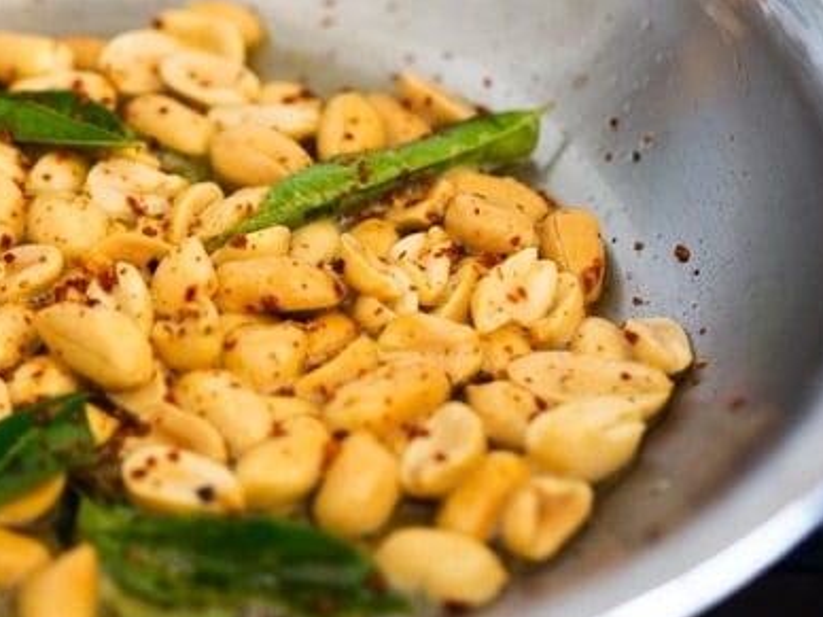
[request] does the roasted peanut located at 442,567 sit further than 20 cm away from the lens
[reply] yep
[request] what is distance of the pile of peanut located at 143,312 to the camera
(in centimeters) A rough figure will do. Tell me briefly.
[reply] Somewhere near 32 cm.
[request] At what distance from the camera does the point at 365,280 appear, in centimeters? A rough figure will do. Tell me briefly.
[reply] I'd estimate 33 cm.
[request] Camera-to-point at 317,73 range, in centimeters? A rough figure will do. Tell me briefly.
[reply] About 38 cm.
